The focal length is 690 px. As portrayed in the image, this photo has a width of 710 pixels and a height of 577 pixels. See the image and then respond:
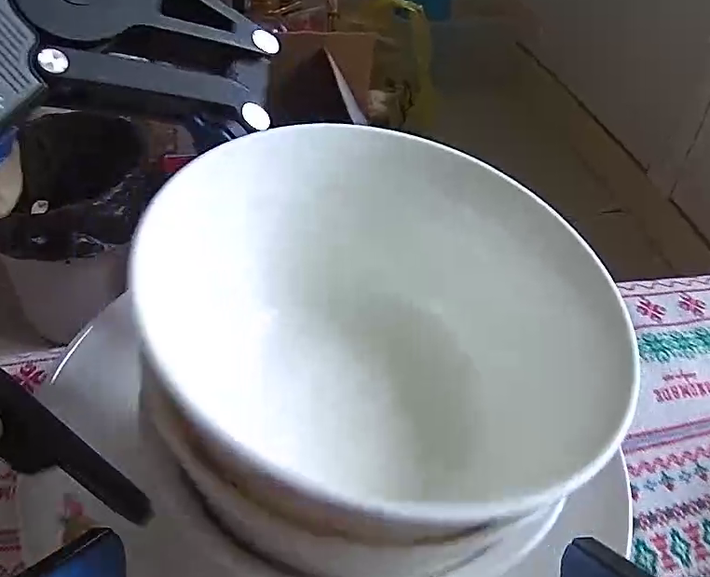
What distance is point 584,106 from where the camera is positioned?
1.465 meters

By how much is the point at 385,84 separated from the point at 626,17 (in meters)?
0.532

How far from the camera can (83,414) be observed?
0.200 metres

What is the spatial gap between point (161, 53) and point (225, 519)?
13.4 centimetres

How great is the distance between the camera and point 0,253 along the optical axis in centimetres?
82.8

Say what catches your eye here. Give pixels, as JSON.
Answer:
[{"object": "dark bin", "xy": [71, 205]}]

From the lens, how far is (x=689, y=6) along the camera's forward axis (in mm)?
1093

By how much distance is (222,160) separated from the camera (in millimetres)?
160

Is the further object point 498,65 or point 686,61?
point 498,65

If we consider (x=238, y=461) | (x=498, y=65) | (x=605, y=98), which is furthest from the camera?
(x=498, y=65)

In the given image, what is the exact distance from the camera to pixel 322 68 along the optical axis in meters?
1.003

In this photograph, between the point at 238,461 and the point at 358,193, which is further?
the point at 358,193

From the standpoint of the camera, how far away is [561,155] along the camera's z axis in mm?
1491

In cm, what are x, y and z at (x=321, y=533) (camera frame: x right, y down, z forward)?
(-0.6, 4.5, 12.2)

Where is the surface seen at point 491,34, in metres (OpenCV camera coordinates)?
(0.332, -0.630, 1.610)

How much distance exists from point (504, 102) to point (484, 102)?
5.5cm

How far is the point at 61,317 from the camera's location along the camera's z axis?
2.838 feet

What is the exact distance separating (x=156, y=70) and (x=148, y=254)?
0.245 ft
